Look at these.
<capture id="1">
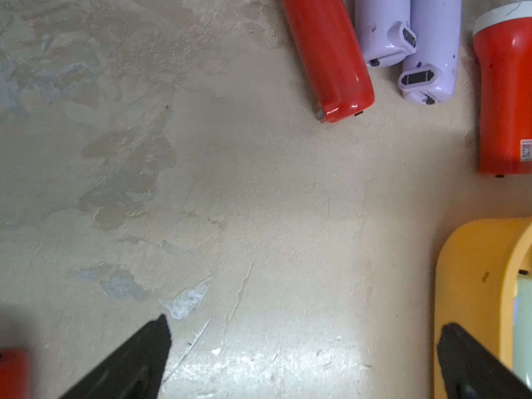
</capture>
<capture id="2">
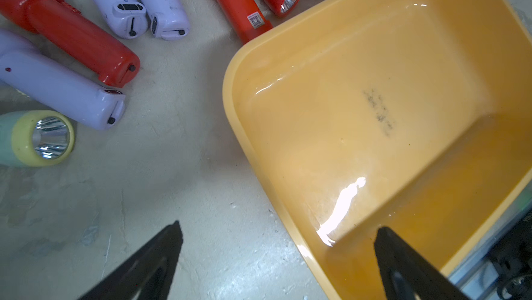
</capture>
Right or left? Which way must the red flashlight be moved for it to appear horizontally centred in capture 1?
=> left
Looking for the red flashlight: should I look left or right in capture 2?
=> left
